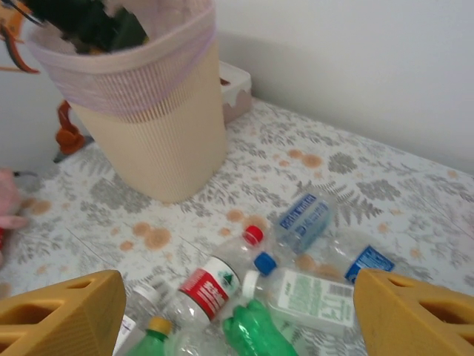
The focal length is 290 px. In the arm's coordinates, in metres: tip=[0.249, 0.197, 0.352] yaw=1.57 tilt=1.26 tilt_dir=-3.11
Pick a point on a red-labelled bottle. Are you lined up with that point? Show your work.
Red-labelled bottle: at (215, 282)
Going straight down, the gripper lands: below the image
Offset right in the image: about -0.058 m
Offset up in the image: about 0.134 m
Image right, in the arm's axes = (cos(yaw), sin(yaw)) = (cos(1.57), sin(1.57)) = (0.001, 1.000)
Image up, in the arm's axes = (-sin(yaw), cos(yaw)) = (-1.000, 0.001)
Move = offset right * image right + offset up * image up = -0.058 * (0.001, 1.000) + 0.134 * (-1.000, 0.001) = (-0.134, -0.058) m
Goal = tip + move = (0.249, 0.197) + (-0.134, -0.058) = (0.115, 0.139) m
Distance to move = sqrt((-0.134)^2 + (-0.058)^2) = 0.146 m
Lined up (within 0.02 m)? 0.146 >= 0.02, so no
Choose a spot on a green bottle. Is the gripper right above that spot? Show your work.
Green bottle: at (255, 329)
Going straight down, the gripper lands: below the image
Offset right in the image: about -0.010 m
Offset up in the image: about 0.078 m
Image right, in the arm's axes = (cos(yaw), sin(yaw)) = (cos(1.57), sin(1.57)) = (0.001, 1.000)
Image up, in the arm's axes = (-sin(yaw), cos(yaw)) = (-1.000, 0.001)
Move = offset right * image right + offset up * image up = -0.010 * (0.001, 1.000) + 0.078 * (-1.000, 0.001) = (-0.078, -0.010) m
Goal = tip + move = (0.249, 0.197) + (-0.078, -0.010) = (0.171, 0.187) m
Distance to move = sqrt((-0.078)^2 + (-0.010)^2) = 0.079 m
Lined up (within 0.02 m)? 0.079 >= 0.02, so no
